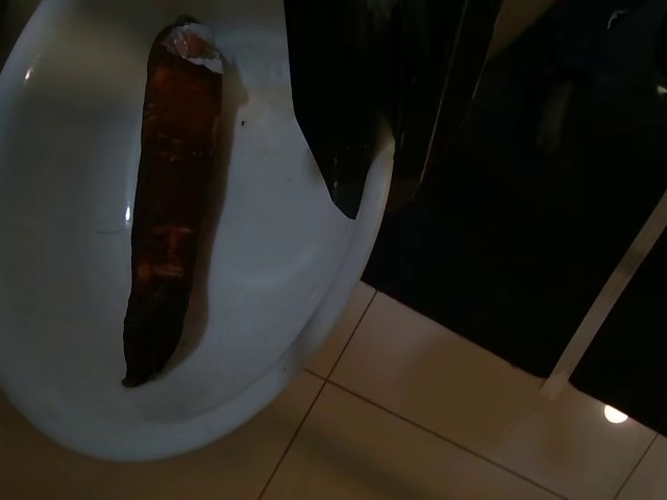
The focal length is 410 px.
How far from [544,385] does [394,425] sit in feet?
0.903

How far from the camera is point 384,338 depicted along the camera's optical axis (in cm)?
71.8

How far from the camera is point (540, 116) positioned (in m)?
0.653

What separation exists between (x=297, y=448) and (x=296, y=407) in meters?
0.079

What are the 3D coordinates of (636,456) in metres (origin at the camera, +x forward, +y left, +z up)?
(0.756, -0.553, -0.358)

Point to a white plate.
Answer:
(261, 311)

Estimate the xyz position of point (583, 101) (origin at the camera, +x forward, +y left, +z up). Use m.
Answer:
(0.654, -0.396, 0.254)

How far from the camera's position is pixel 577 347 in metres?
0.720

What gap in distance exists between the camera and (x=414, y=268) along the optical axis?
70.0 cm

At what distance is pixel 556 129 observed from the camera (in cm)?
65.4

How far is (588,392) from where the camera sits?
0.734m

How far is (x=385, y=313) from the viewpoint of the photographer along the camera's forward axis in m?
0.713

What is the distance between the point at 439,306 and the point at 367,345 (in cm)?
14.0

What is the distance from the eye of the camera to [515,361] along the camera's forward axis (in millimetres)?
724

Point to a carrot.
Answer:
[168,207]

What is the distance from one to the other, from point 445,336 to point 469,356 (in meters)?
0.057
